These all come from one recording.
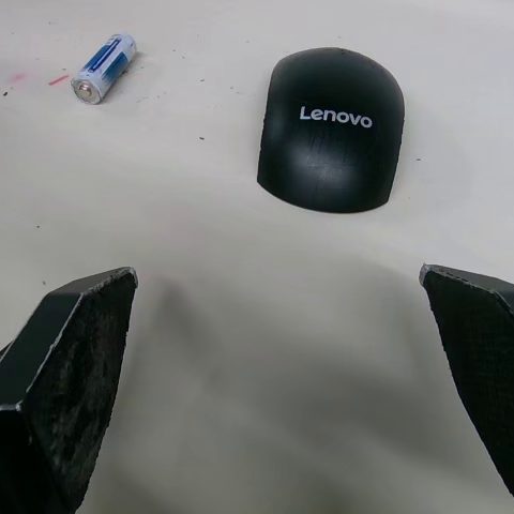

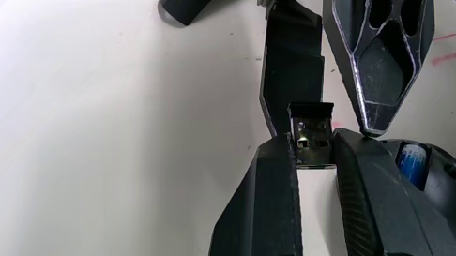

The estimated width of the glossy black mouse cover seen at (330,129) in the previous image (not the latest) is 5 centimeters.
